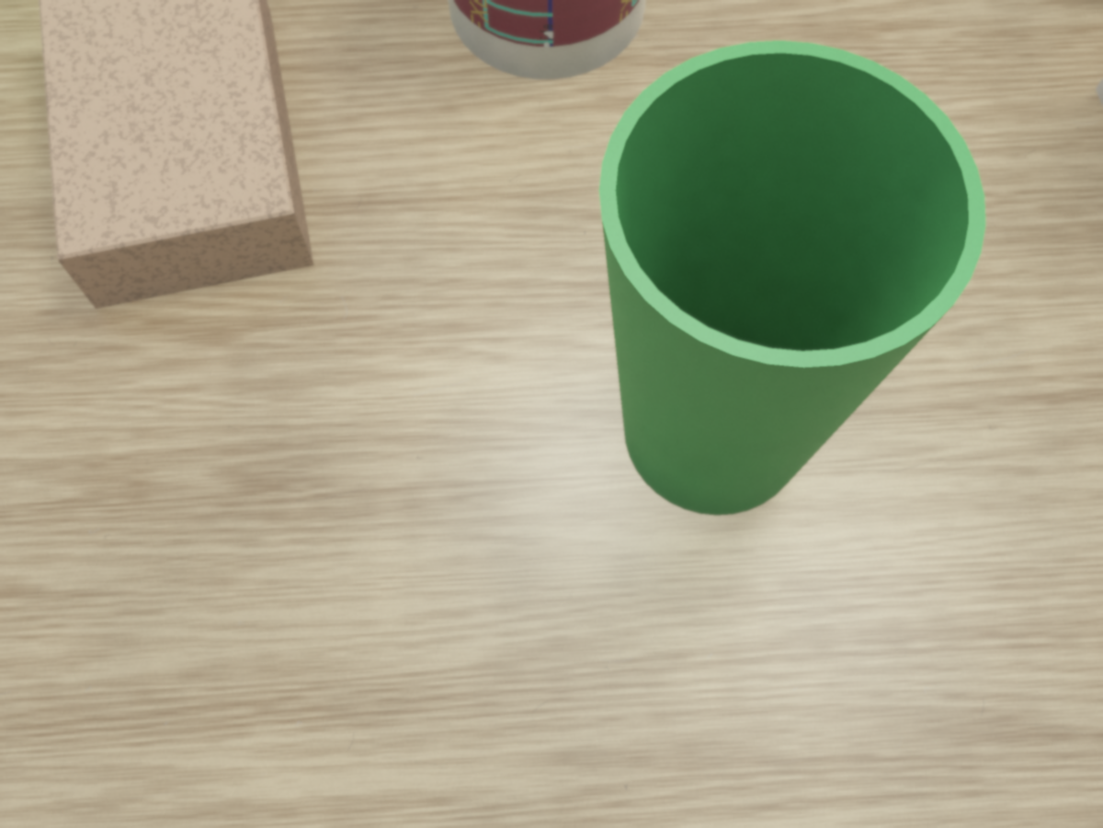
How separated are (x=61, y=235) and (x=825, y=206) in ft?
0.644

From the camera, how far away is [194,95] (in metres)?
0.321

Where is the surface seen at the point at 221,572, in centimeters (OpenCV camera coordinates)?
(-8.5, 4.1, 29.7)

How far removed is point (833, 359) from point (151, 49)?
229 millimetres

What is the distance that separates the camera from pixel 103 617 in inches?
11.52

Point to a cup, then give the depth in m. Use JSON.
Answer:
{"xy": [774, 255], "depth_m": 0.274}

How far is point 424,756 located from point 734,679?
79mm

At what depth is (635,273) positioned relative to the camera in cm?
20.1

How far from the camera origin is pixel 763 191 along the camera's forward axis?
256mm

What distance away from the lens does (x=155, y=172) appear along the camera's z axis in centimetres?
31.1

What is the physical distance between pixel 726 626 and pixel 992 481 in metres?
0.082

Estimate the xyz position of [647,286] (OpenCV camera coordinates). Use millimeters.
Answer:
(17, -22, 200)

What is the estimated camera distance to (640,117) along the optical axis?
0.215m

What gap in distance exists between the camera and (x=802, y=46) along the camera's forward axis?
0.724 feet

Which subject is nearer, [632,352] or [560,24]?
[632,352]

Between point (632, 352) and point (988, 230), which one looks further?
point (988, 230)

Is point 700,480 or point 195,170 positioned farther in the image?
point 195,170

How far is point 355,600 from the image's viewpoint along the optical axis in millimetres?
294
